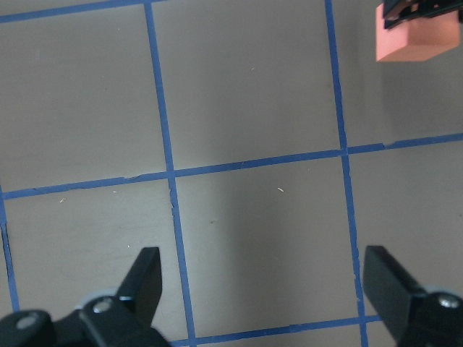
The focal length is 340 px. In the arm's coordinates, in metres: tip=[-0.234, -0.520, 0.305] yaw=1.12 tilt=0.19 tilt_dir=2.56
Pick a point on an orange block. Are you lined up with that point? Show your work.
Orange block: at (417, 40)
Where the gripper would land: (245, 196)
Offset right in the picture ≈ 0.157 m
Offset up in the picture ≈ 0.158 m
Picture right, in the arm's axes = (cos(yaw), sin(yaw)) = (cos(1.12), sin(1.12)) = (0.436, 0.900)
Picture up, in the arm's axes = (-sin(yaw), cos(yaw)) = (-0.900, 0.436)
Move = offset right * picture right + offset up * picture up = 0.157 * (0.436, 0.900) + 0.158 * (-0.900, 0.436) = (-0.074, 0.210) m
New position = tip + move = (-0.234, -0.520) + (-0.074, 0.210) = (-0.308, -0.310) m
Length of the move = sqrt((-0.074)^2 + 0.210^2) = 0.223 m
Lined up (within 0.02 m)? 0.223 >= 0.02, so no
